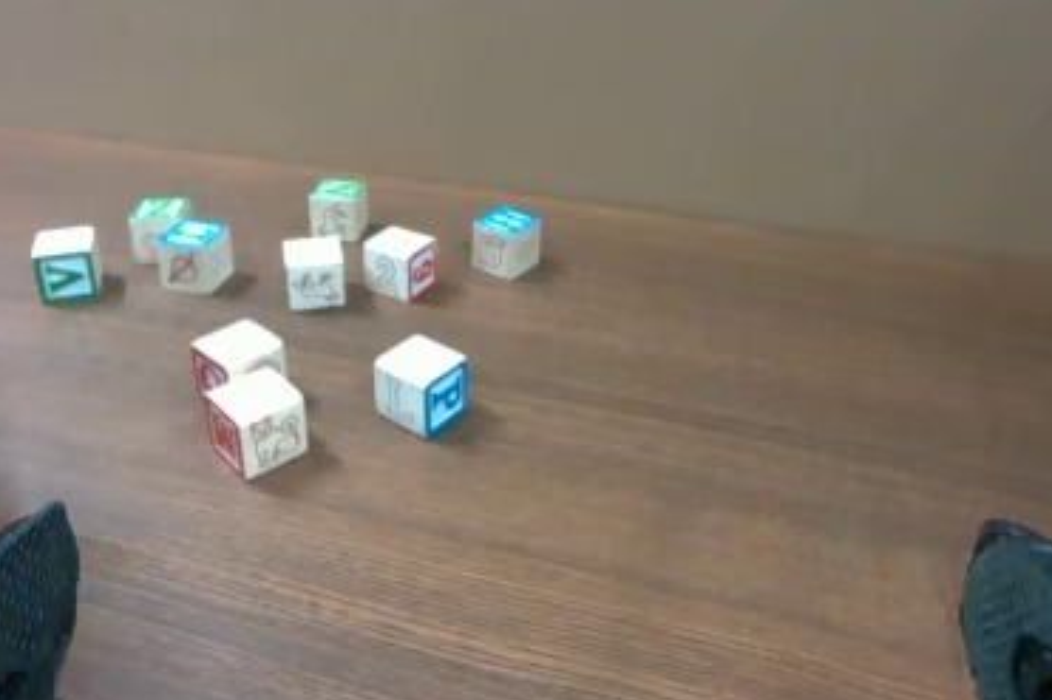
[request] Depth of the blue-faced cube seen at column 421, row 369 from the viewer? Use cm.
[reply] 39.9 cm
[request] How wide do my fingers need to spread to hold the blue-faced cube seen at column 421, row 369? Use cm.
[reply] 4.5 cm
